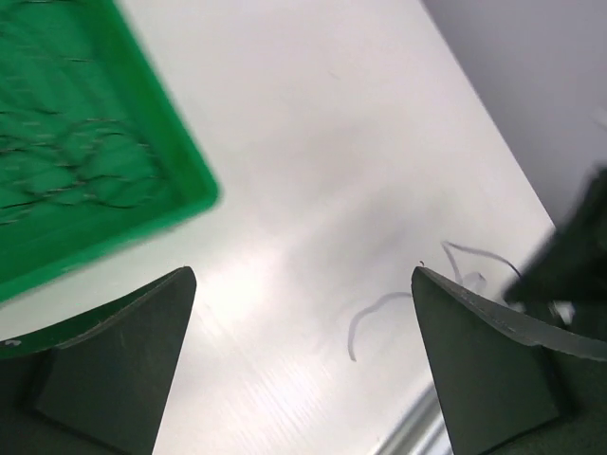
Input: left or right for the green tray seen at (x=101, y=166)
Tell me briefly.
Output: Confirmed: left.
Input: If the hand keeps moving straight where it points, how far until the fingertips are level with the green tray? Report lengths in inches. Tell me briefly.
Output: Estimated 7.7 inches.
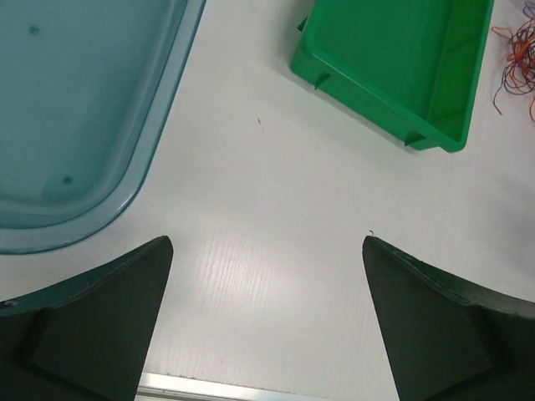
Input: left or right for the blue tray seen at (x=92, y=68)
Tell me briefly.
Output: Confirmed: left.
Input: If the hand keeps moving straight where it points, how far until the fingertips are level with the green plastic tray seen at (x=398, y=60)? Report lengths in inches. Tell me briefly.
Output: Estimated 14.4 inches.
